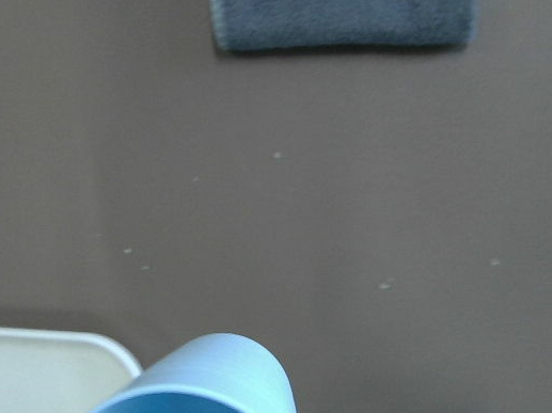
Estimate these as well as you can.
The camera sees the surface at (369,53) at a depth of 244 mm.
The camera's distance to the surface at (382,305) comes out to 249 mm.
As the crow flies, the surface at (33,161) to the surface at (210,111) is 103 mm.
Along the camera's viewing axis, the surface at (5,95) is 267 mm out.
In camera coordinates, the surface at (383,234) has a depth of 247 mm.
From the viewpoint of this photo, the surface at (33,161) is 267 mm away.
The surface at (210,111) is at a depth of 254 mm.
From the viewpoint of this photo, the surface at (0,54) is 266 mm away.
